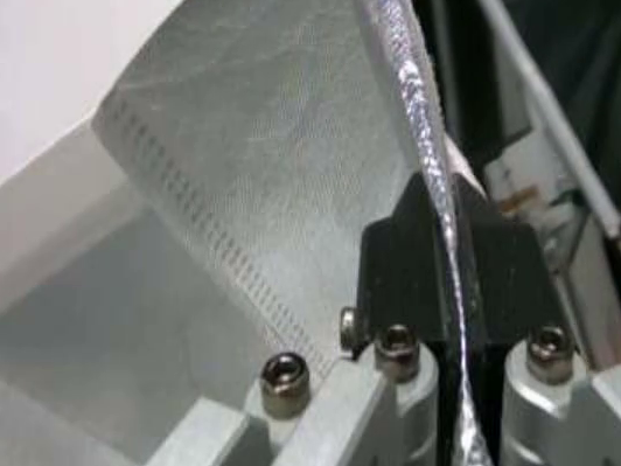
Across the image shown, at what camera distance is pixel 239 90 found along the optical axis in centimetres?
20.0

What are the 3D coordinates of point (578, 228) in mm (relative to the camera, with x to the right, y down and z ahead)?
(1091, -11, 2197)

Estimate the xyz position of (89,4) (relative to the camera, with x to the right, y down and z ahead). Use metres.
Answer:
(-0.398, -0.314, 1.080)

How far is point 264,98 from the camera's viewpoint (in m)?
0.200

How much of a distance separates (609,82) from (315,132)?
4.042 feet

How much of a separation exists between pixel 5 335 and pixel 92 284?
0.038m

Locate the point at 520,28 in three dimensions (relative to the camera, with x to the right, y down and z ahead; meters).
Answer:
(0.478, -0.350, 1.231)

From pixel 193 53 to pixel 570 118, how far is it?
1.183m

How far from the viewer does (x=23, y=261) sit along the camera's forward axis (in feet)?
0.805

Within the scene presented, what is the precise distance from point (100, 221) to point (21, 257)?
1.31 inches

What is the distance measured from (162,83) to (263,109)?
0.035 metres

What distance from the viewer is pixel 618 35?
1.222 meters

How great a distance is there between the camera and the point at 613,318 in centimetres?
245.7

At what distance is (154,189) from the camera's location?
213 millimetres

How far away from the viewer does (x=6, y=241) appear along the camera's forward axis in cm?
24.3

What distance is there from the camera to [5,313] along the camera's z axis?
0.252 metres

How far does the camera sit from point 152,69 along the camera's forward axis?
204mm
